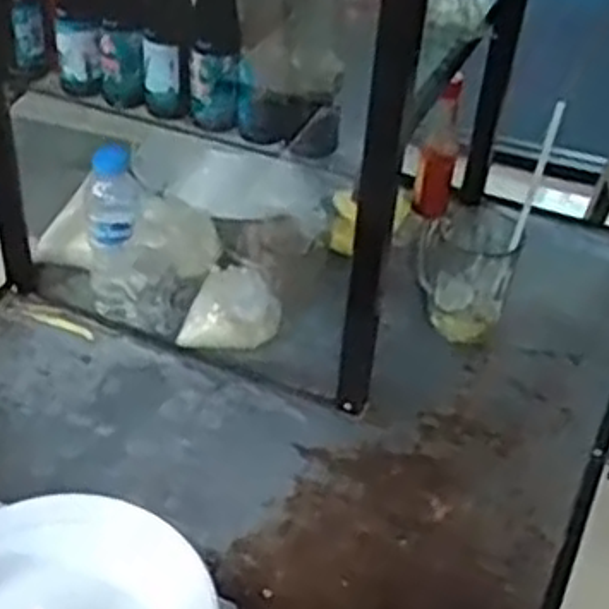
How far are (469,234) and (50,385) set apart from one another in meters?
0.419

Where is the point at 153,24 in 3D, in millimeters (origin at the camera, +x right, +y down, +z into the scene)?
(-120, -221, 786)

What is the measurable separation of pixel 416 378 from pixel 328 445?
0.124 metres

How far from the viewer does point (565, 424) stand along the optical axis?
93.9 cm

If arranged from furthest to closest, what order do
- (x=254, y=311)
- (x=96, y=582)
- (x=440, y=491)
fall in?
(x=254, y=311), (x=440, y=491), (x=96, y=582)

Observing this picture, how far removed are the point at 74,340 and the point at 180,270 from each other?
5.05 inches

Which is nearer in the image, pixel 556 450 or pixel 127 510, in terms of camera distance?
pixel 127 510

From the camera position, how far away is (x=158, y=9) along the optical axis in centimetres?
77.6

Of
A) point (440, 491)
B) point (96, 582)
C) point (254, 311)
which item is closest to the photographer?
point (96, 582)

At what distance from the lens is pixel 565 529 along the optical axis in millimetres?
847

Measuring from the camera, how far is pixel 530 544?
2.702 ft

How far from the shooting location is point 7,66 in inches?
32.84

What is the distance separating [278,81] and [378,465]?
33.7 cm

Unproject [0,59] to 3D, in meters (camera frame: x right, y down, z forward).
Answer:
(-0.259, -0.210, 0.831)

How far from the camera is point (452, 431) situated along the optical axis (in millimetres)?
904

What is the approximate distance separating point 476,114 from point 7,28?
549 mm

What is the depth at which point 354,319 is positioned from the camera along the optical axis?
87.3 cm

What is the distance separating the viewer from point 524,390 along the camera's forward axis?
955 mm

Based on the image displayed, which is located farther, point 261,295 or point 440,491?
point 261,295

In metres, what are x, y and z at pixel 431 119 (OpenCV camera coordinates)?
(0.133, -0.199, 1.110)

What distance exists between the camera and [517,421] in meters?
0.925

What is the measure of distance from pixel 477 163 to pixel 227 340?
0.425 m
